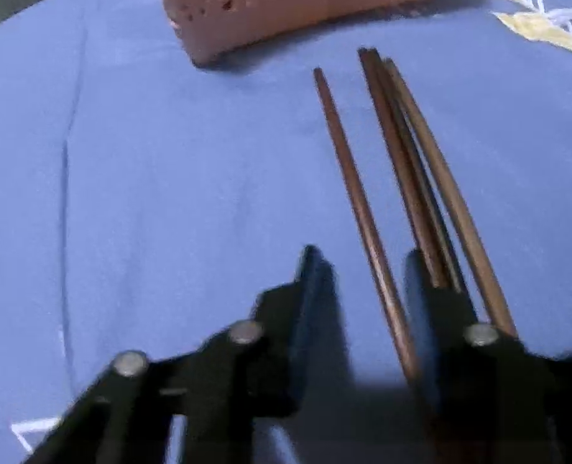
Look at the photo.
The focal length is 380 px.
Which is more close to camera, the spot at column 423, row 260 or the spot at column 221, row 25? the spot at column 423, row 260
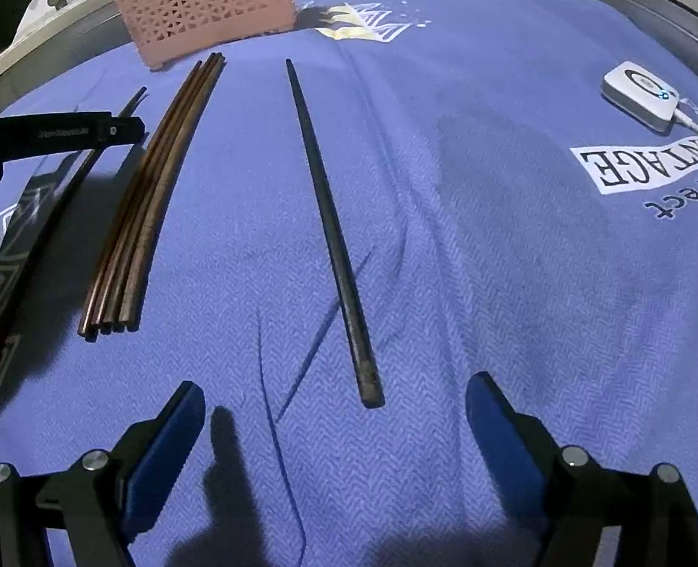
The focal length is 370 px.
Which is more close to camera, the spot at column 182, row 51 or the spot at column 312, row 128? the spot at column 312, row 128
